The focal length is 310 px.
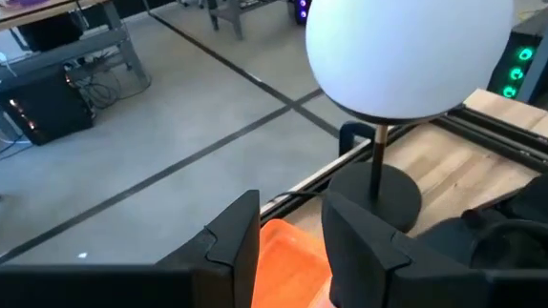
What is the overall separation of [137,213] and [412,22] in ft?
5.853

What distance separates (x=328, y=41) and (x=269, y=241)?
0.327 metres

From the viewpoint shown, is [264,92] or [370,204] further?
[264,92]

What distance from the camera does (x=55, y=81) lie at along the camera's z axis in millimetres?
2205

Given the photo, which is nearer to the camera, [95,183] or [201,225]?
[201,225]

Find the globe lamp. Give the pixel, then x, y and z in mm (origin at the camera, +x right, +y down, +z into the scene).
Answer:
[408, 40], at (120, -102, 279)

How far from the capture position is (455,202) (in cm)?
52.6

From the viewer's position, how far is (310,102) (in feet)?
7.697

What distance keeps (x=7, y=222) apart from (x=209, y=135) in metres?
1.333

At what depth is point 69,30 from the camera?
7.909ft

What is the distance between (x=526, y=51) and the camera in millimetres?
1566

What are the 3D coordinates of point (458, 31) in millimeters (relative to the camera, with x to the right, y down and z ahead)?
(165, -109, 276)

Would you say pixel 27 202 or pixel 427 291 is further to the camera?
pixel 27 202

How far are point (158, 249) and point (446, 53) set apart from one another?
1.574 metres

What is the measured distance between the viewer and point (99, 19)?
2.625 metres

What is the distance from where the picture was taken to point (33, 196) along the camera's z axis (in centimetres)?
195.4

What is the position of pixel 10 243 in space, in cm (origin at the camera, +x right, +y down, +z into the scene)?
(-148.6, 50.5, 168.5)

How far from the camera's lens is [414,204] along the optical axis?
501 millimetres
